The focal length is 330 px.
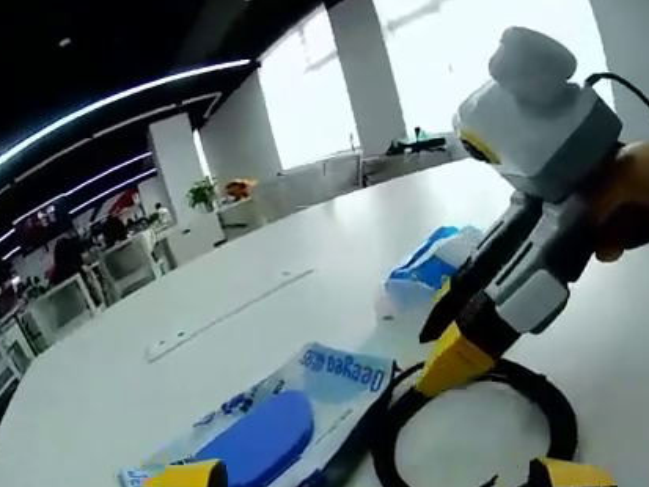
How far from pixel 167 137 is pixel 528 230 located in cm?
555.0

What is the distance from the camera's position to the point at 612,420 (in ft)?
0.402

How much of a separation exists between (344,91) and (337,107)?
0.210 m

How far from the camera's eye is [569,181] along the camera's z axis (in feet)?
0.378

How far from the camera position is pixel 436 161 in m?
2.377

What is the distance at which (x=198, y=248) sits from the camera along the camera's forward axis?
124.59 inches

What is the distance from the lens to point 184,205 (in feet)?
16.011

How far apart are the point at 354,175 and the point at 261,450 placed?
268.9cm

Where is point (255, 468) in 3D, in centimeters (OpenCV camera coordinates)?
(-4.9, 13.3, 16.7)

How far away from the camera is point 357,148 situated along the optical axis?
325.3 centimetres

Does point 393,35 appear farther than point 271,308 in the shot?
Yes

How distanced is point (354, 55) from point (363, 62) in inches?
5.61

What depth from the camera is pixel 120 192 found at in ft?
16.649

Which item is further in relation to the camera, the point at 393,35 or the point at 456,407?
the point at 393,35

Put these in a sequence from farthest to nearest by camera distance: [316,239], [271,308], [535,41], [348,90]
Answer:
[348,90], [316,239], [271,308], [535,41]

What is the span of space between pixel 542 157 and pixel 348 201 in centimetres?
105.2

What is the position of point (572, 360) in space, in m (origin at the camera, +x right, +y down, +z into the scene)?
(0.184, 0.081, 0.185)

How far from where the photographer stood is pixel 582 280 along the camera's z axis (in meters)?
0.282

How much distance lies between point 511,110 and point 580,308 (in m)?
0.228

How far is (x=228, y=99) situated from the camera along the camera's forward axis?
16.552 ft

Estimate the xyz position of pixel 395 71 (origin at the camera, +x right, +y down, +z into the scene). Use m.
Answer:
(0.529, -1.533, 2.592)

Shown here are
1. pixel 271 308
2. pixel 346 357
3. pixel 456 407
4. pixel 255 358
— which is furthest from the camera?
pixel 271 308

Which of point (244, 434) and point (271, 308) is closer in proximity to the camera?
point (244, 434)
